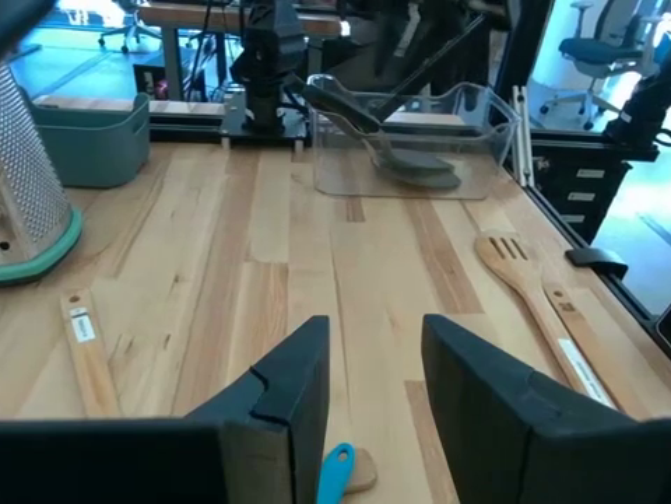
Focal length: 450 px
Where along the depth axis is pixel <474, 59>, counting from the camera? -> 654mm
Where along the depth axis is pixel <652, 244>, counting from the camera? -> 2175mm
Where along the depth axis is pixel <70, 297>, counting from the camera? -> 376mm
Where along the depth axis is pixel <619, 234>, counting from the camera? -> 2231mm
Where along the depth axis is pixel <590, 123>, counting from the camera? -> 3491mm
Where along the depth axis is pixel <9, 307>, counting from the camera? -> 371mm
